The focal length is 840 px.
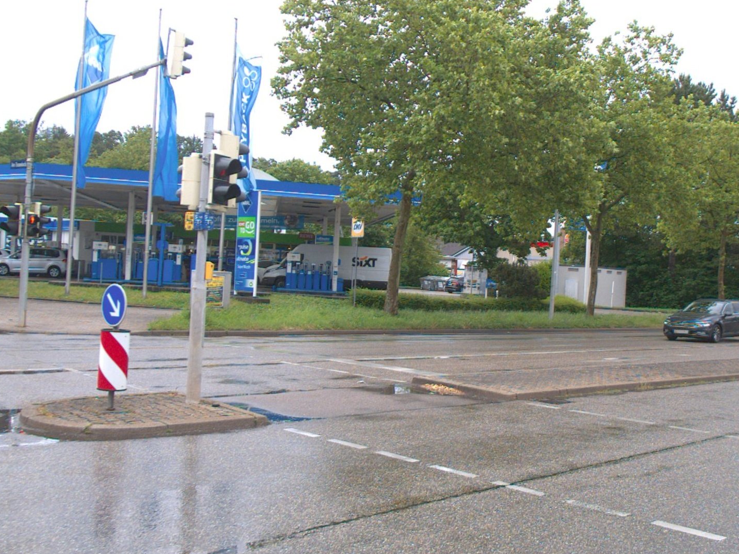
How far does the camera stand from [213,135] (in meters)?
9.60

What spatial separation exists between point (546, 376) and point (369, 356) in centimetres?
435

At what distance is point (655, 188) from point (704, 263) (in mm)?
27447

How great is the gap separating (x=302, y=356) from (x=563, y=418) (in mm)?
7280

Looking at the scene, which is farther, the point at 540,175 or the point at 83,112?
the point at 83,112

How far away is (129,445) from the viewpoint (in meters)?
8.68

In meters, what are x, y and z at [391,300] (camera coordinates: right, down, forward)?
(0.76, 0.75, 28.62)

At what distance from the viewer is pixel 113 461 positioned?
22.3ft

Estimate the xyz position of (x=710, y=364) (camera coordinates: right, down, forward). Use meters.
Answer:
(7.09, 1.74, 17.10)

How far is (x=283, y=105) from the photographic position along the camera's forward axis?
25902mm

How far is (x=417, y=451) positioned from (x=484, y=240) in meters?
49.2

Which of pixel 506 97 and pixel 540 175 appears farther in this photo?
pixel 540 175

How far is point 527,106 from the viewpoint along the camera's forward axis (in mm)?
23566

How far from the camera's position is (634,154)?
112 feet

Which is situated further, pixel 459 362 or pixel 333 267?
pixel 333 267

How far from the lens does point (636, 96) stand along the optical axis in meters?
31.6

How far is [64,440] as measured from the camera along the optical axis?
814 centimetres

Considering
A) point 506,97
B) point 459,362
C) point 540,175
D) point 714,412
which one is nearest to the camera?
point 714,412

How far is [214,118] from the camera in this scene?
9.58 m

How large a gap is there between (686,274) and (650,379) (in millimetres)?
50576

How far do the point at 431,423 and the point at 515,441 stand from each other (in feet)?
3.80

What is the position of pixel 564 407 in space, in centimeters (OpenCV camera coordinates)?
(253, 162, 1073)

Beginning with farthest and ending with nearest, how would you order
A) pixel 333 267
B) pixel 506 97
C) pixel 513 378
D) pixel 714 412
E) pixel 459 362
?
pixel 333 267 → pixel 506 97 → pixel 459 362 → pixel 513 378 → pixel 714 412
